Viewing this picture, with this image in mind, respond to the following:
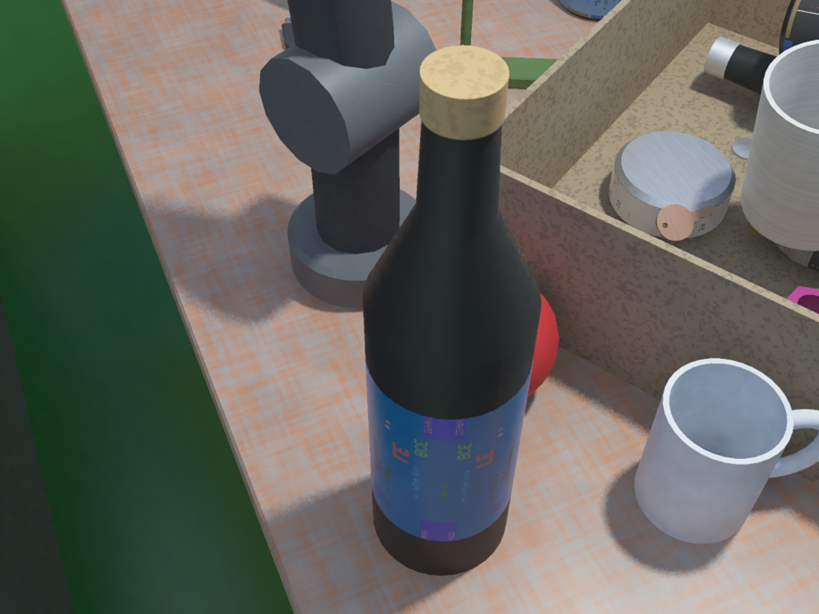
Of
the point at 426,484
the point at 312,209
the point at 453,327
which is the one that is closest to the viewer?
the point at 453,327

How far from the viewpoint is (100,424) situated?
156.4 cm

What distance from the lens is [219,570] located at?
1402 mm

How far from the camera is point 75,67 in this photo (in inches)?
85.94

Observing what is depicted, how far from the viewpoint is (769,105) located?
0.579 meters

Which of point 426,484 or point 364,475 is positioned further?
point 364,475

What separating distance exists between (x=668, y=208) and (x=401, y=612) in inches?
12.86

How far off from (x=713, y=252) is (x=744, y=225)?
0.039 m

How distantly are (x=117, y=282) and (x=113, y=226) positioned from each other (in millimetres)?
147

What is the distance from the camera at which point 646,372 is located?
1.970 ft

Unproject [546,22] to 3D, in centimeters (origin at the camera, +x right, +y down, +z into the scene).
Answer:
(12.3, -25.5, 87.8)

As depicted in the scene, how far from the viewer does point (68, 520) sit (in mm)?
1452

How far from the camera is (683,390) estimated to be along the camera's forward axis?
536 mm

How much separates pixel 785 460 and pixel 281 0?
1.982 feet

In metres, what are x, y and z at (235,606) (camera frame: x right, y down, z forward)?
(-0.242, 0.418, 1.367)

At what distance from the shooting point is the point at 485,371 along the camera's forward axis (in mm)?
396

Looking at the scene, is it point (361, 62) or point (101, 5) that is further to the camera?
point (101, 5)

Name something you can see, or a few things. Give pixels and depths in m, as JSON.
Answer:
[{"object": "bottle", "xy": [449, 332], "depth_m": 0.385}, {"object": "can", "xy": [670, 180], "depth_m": 0.685}]
